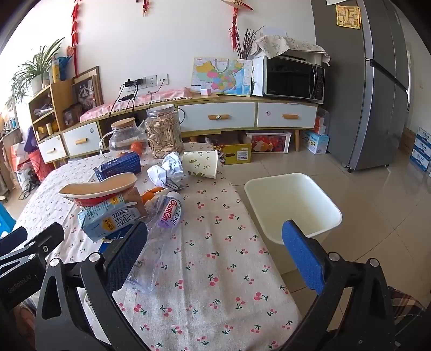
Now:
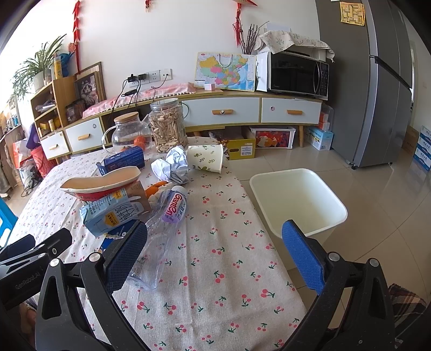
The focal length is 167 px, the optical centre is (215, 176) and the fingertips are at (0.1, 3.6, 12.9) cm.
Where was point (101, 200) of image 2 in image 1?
[99, 205]
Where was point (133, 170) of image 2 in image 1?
[130, 177]
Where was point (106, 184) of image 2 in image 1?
[103, 190]
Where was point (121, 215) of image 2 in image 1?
[118, 220]
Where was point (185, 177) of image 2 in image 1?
[181, 183]
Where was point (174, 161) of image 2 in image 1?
[169, 168]
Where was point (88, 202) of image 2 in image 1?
[86, 208]
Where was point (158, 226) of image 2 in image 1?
[154, 231]
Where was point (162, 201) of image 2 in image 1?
[158, 206]
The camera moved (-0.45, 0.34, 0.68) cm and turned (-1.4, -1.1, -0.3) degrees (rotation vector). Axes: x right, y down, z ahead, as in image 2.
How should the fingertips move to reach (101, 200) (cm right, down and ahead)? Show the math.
Same point in image 1: (99, 205)
Lens distortion: too large to triangulate
Depth ≈ 21.0 cm
Right of the camera ≈ -17.5 cm
Down from the camera ≈ 3.7 cm
From the fingertips = (right, down, depth) - fingertips = (-17.5, 3.7, 21.0) - (0.1, 3.6, 12.9) = (-17.6, 0.1, 8.1) cm
Between the fingers? no
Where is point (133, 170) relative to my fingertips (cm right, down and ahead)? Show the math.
Same point in image 1: (130, 177)
Lens distortion: small
Without the rotation = (130, 177) rotated by (1.4, 1.1, 0.3) degrees = (134, 172)
Disparity in y = 172 - 170 = 2 px, too small to triangulate
Depth ≈ 25.9 cm
Right of the camera ≈ -13.9 cm
Down from the camera ≈ -0.9 cm
From the fingertips = (right, down, depth) - fingertips = (-13.9, -0.9, 25.9) - (0.1, 3.6, 12.9) = (-14.0, -4.5, 13.0) cm
Between the fingers? no
